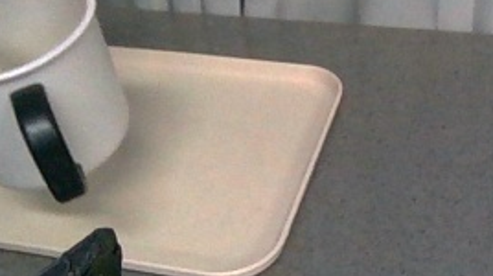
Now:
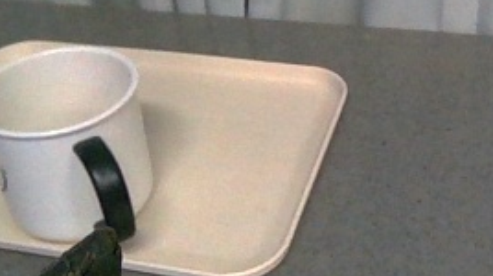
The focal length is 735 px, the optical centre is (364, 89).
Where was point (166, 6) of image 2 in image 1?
[162, 5]
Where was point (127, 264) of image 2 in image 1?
[124, 263]
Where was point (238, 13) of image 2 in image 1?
[233, 12]
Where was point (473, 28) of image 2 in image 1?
[469, 26]
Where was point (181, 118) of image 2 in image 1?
[175, 117]
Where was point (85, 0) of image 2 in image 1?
hidden
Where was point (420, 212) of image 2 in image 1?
[415, 210]
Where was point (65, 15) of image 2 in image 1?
hidden
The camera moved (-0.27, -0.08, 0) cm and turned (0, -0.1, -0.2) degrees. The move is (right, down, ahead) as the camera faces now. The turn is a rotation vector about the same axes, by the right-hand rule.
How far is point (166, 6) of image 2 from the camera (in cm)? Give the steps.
Same point in image 1: (162, 5)
Lens distortion: small
Corrected for the turn = (162, 5) rotated by (0, 0.1, 0.2) degrees = (164, 4)
Disparity in x = 164 - 166 = -2 px, too small to triangulate
Estimated depth ≈ 70.6 cm
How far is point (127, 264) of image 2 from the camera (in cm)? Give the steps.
Same point in image 1: (124, 263)
Lens distortion: small
Corrected for the turn = (124, 263) rotated by (0, 0.1, 0.2) degrees = (125, 262)
Disparity in x = 125 - 127 = -2 px, too small to triangulate
Estimated depth ≈ 41.6 cm
